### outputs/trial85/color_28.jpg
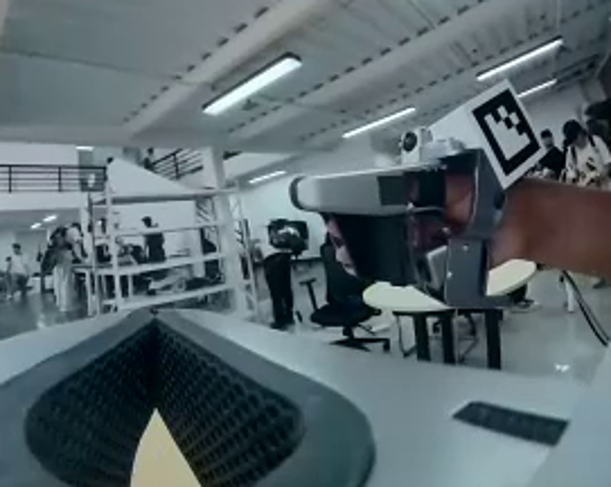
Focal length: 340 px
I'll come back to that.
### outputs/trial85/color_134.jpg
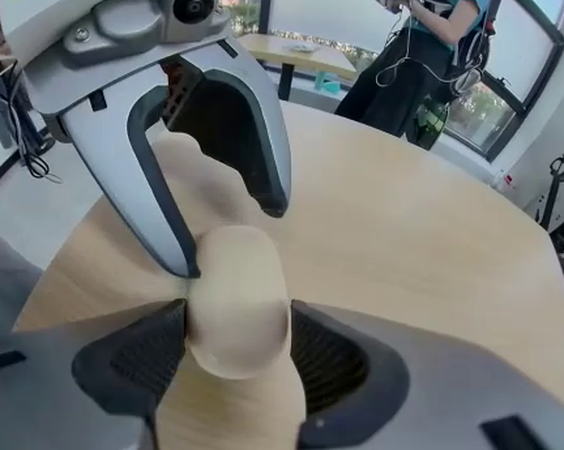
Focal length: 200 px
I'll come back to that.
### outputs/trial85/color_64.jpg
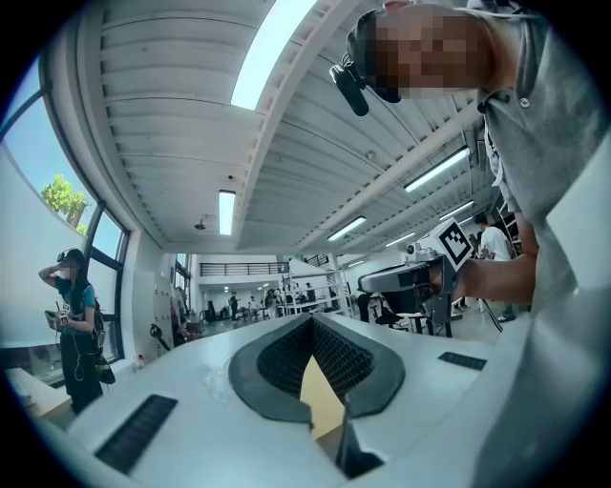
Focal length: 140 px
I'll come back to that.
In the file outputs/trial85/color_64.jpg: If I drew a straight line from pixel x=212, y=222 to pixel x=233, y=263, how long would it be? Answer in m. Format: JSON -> {"estimate_m": 3.70}
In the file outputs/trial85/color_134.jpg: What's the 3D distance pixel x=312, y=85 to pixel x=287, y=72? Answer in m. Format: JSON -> {"estimate_m": 0.59}
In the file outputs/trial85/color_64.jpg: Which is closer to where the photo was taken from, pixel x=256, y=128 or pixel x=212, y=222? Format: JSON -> {"estimate": "pixel x=256, y=128"}
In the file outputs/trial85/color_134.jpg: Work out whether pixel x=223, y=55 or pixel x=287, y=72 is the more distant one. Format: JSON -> {"estimate": "pixel x=287, y=72"}
